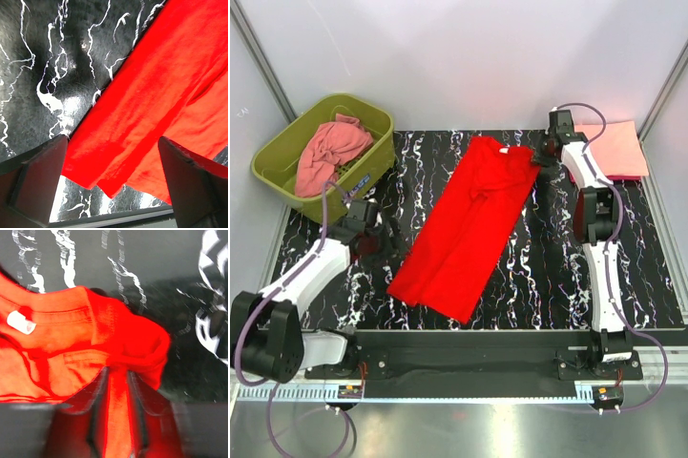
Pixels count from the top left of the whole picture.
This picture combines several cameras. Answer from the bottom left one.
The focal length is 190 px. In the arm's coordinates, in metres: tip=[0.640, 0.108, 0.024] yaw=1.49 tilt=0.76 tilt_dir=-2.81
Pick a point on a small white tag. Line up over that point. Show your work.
Small white tag: pixel (21, 321)
Where the gripper would land: (117, 370)
Error right in the picture ≈ -0.089 m
Error up in the picture ≈ 0.038 m
Picture right, in the arm's axes = (cos(yaw), sin(yaw)) = (cos(1.49), sin(1.49)) = (0.081, 0.997)
Picture up, in the arm's axes = (-sin(yaw), cos(yaw)) = (-0.997, 0.081)
Move = error right × picture right + error up × picture up = -0.089 × (0.081, 0.997) + 0.038 × (-0.997, 0.081) = (-0.045, -0.086) m
Goal = tip + move = (0.640, 0.108) + (-0.045, -0.086) = (0.595, 0.022) m
Length of the move = √((-0.045)² + (-0.086)²) = 0.097 m
Lined up to begin with (within 0.02 m)? 0.097 ≥ 0.02, so no
